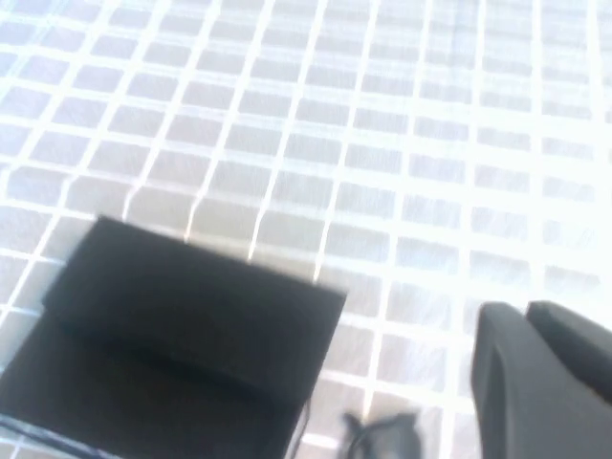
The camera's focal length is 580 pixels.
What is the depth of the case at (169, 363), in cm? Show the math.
Physical span: about 16.7 cm
Edges: (37, 322), (309, 407)
Apparent span = sqrt((309 - 37)^2 + (407 - 322)^2) = 285 px
Depth = focal length * physical span / apparent span = 580 * 16.7 / 285 = 34.0 cm
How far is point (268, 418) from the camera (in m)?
0.314
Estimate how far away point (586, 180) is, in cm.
45.3
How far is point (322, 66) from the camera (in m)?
0.521
